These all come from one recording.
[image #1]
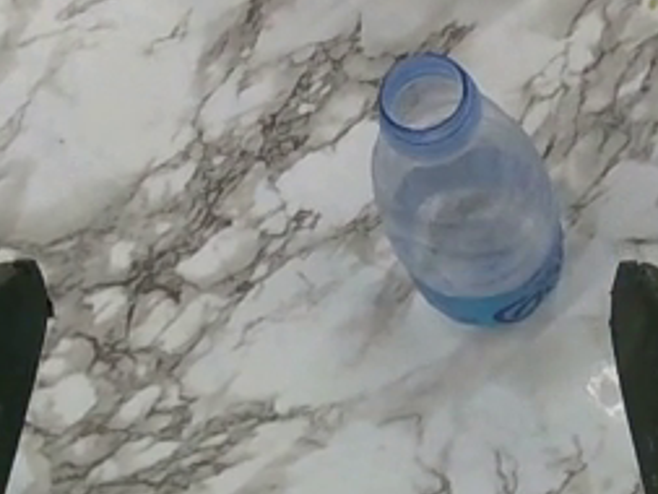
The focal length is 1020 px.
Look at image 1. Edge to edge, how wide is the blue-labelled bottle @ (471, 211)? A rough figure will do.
About 2 inches

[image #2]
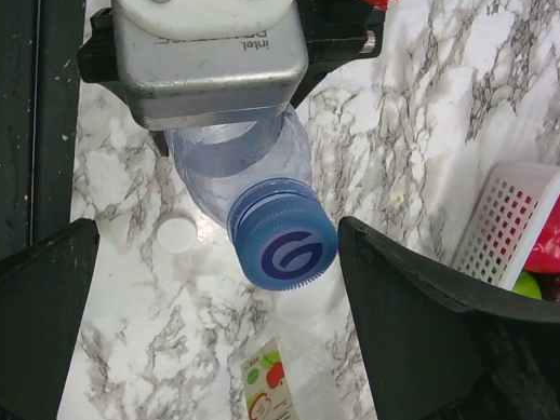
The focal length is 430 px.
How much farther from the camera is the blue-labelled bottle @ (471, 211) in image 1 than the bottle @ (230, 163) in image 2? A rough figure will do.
7 inches

